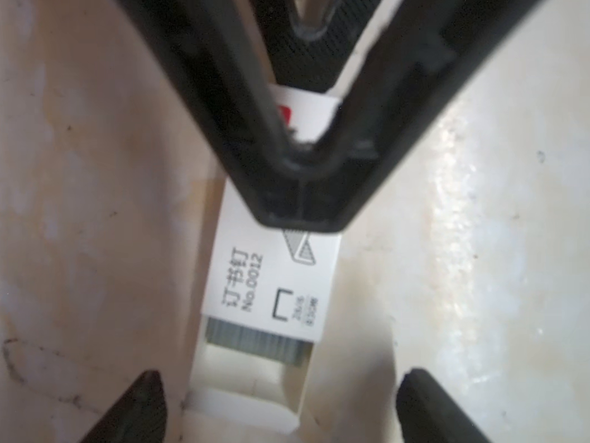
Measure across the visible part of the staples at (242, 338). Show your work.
Actual size ≈ 2.7 cm
Endpoints: (205, 329), (309, 356)
Size in the image = √((309 − 205)² + (356 − 329)²) = 107 px
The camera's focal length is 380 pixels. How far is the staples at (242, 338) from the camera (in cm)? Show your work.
Distance = focal length × actual size ÷ size in the image = 380 × 2.7 ÷ 107 = 9.6 cm
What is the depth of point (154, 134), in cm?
10.7
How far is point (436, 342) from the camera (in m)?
0.106
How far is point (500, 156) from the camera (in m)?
0.103
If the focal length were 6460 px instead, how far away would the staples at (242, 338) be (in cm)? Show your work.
Distance = focal length × actual size ÷ size in the image = 6460 × 2.7 ÷ 107 = 163.0 cm
